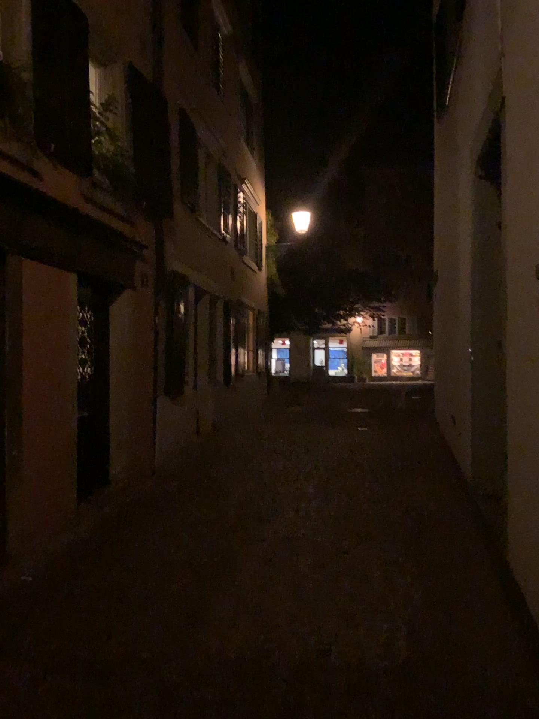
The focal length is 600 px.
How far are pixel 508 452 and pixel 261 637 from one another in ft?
5.72

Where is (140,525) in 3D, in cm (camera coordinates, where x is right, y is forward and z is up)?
(-106, 496, -143)

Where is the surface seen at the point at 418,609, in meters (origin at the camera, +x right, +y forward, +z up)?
(0.85, 3.39, -1.46)

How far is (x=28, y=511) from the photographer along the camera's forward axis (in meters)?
4.23

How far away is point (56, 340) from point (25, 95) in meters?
1.74

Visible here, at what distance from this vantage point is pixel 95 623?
3.32 meters

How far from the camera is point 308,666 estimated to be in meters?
2.88

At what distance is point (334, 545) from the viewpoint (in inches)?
176

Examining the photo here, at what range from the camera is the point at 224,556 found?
4.32 m

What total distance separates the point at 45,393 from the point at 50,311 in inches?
24.2

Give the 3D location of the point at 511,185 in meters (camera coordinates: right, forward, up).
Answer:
(1.39, 3.43, 0.95)

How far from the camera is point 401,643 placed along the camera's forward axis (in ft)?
10.00

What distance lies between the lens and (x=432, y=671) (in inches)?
110

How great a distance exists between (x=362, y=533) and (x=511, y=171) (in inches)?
111

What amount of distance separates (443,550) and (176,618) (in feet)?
6.43

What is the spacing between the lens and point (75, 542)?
4516 millimetres

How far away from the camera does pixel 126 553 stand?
434cm
